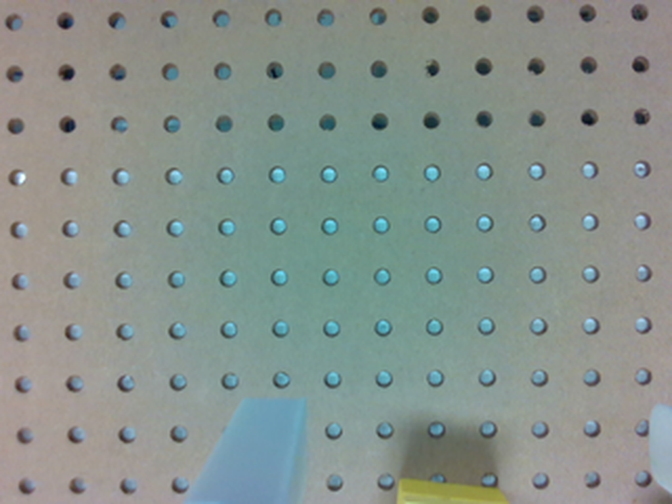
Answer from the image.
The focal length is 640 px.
How far back from the lens is pixel (257,122), in inches? Reply in plain English.
Answer: Pixel (257,122) lies at roughly 12.5 inches from the camera.
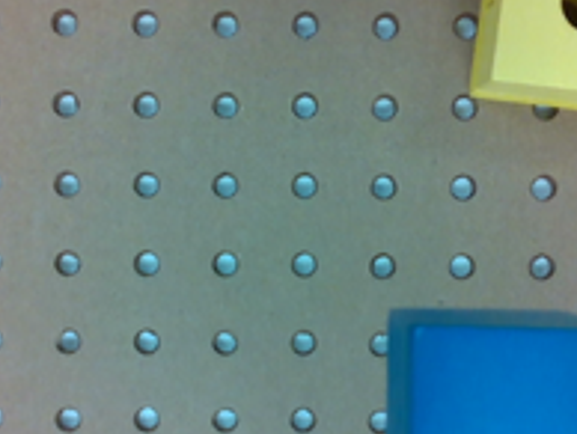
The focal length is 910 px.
How far back from the lens is pixel (123,301), in inches? Reply in plain English.
Answer: Pixel (123,301) lies at roughly 11.4 inches from the camera.
